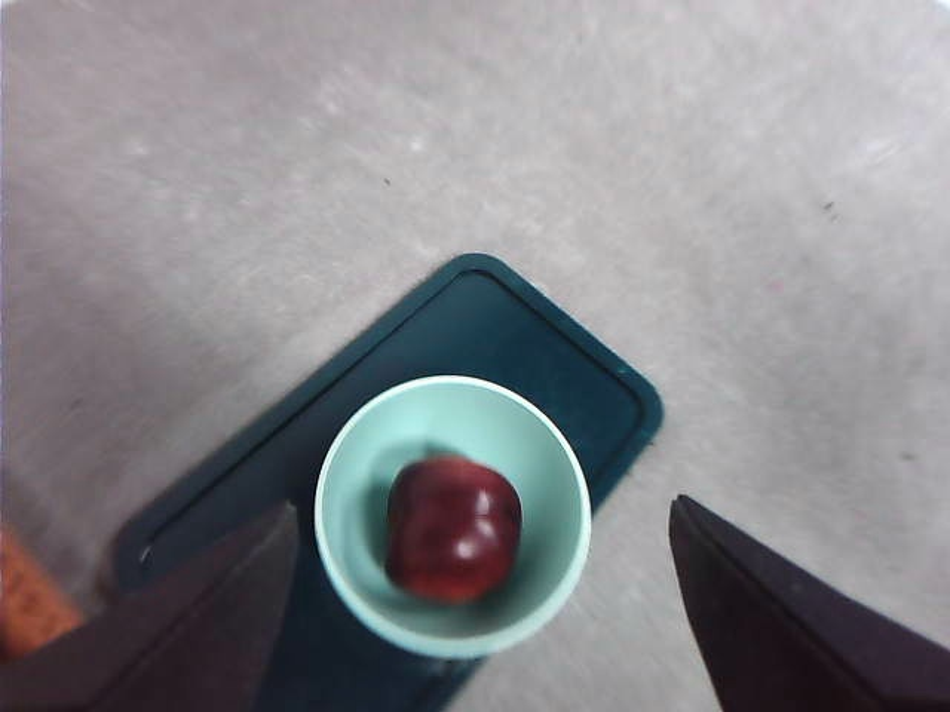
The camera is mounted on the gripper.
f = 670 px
Measure the sideways offset of the black tray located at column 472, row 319 from the jaws.
left by 0.9 cm
Can you tell me the distance from the gripper's fingers to the red apple?
roughly 17.9 cm
Approach-axis distance from fingertips to the black tray, please.
roughly 28.7 cm
fingers to the pale green bowl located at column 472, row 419 how far
roughly 22.0 cm
